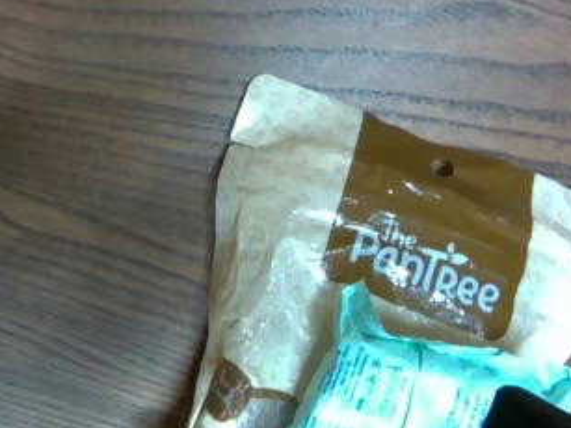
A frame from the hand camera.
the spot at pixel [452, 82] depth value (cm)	23.6
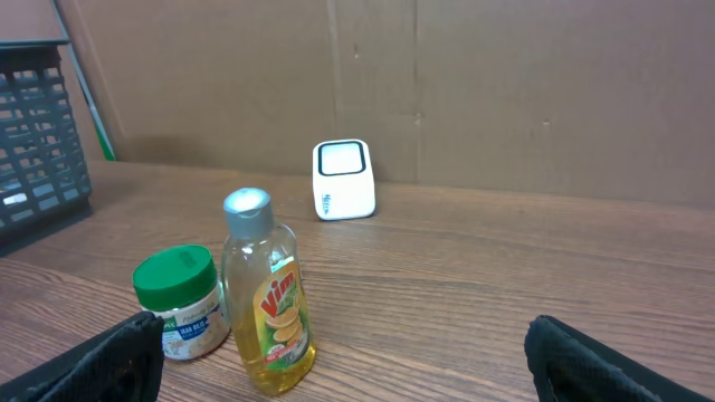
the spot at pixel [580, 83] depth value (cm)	49.4
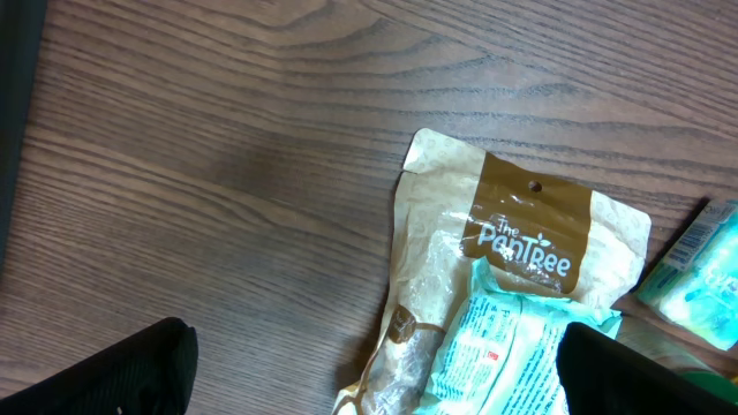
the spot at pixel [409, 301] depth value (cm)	21.3
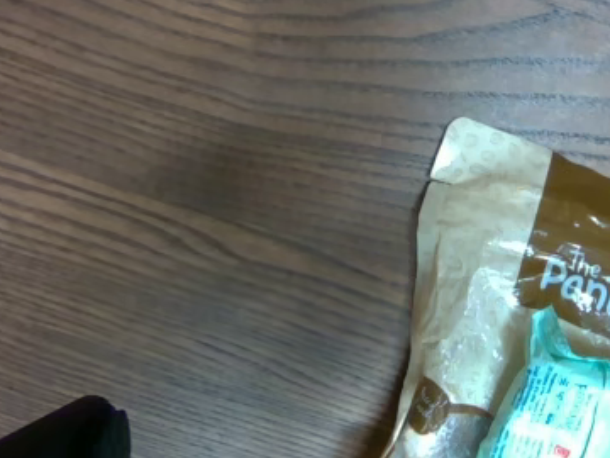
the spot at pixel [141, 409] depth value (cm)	26.4
